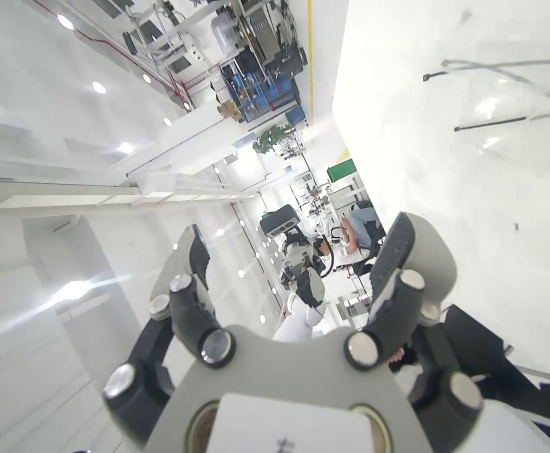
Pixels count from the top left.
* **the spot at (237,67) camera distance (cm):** 408
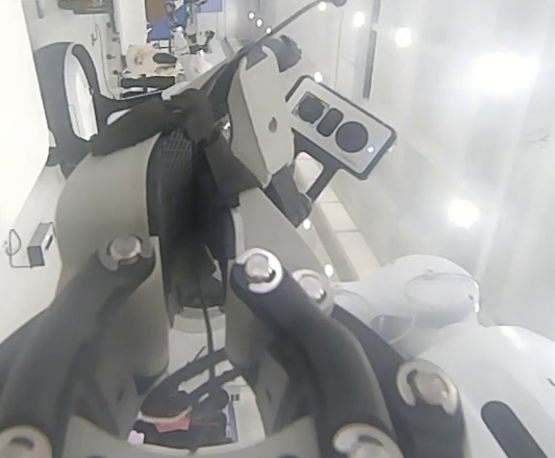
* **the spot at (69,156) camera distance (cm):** 244
